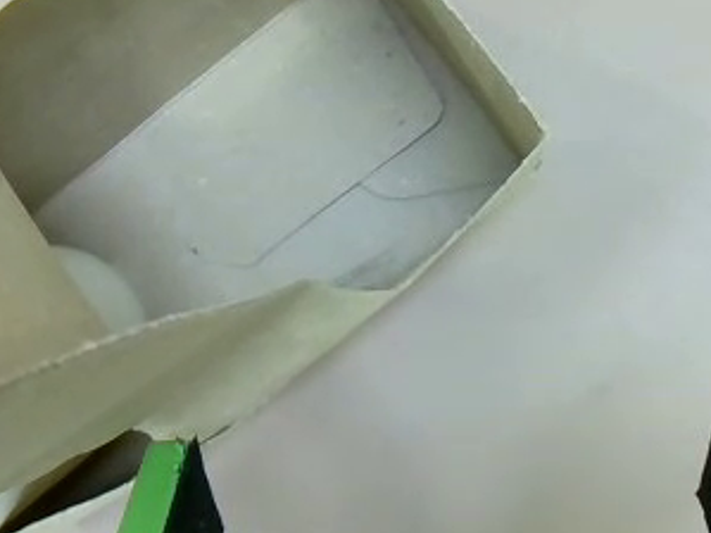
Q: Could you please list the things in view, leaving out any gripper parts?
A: An open box, a rounded white object, a pale surface
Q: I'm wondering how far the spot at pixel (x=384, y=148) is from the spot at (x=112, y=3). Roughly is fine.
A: 9 cm
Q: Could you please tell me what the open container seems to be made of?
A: It seems to be made of thin cardboard.
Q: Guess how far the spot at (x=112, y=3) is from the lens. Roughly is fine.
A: 19 cm
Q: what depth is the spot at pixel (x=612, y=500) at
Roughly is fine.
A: 23 cm
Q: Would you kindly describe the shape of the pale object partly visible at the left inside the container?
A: The visible part has a rounded, curved edge.
